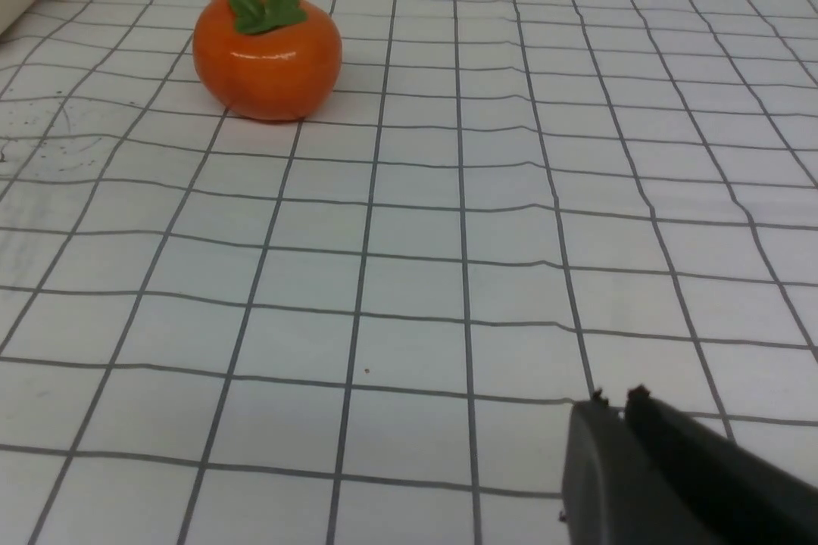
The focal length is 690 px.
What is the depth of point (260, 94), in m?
0.386
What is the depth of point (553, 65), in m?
0.468
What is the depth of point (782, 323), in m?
0.297
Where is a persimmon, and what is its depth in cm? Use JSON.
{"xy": [267, 48], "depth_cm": 37.4}
